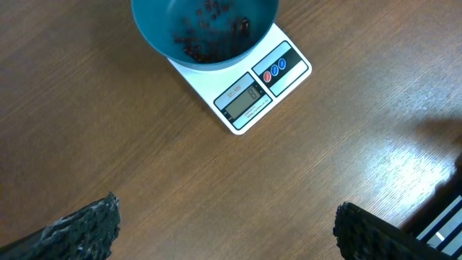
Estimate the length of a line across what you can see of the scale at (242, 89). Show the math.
Physical size ≈ 15.3 cm
Edges: (203, 99), (281, 30)
Size in pixels = √((281 - 203)² + (99 - 30)²) = 104 px
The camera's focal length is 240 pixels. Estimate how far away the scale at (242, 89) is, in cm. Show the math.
Distance = focal length × physical size / size in pixels = 240 × 15.3 / 104 = 35.3 cm
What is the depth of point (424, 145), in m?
0.344
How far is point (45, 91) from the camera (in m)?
0.359
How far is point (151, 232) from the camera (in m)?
0.332
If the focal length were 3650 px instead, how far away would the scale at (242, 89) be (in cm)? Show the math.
Distance = focal length × physical size / size in pixels = 3650 × 15.3 / 104 = 537.0 cm
